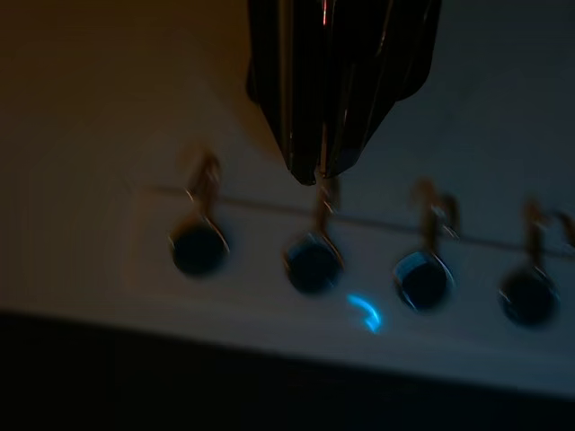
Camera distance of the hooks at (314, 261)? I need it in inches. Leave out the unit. 5.1
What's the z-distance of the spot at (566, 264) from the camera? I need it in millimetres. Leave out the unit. 130
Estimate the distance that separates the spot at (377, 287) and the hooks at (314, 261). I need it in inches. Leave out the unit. 1.0
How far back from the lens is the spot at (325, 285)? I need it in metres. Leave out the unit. 0.129
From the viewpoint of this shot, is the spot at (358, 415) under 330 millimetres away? Yes
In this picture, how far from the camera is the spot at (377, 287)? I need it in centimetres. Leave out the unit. 13.0
